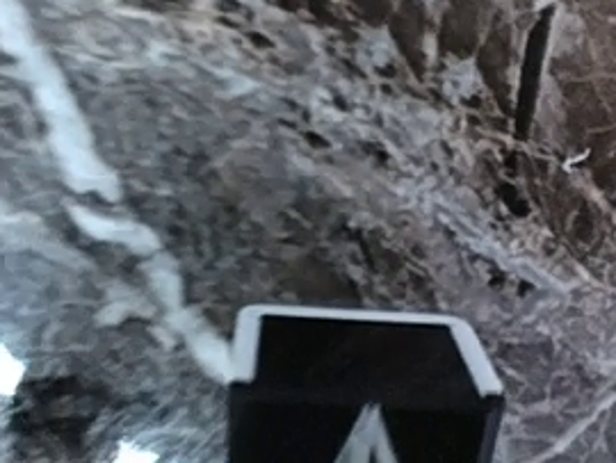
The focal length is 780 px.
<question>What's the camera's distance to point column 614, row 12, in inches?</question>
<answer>Around 3.6 inches</answer>
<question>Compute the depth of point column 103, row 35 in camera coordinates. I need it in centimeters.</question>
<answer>Around 8.9 centimeters</answer>
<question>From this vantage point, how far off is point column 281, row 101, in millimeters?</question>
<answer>Around 93 millimeters</answer>
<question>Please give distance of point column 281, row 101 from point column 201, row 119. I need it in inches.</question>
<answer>Around 0.4 inches</answer>
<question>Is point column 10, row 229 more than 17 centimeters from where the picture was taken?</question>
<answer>No</answer>
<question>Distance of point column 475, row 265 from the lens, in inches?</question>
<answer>Around 3.9 inches</answer>
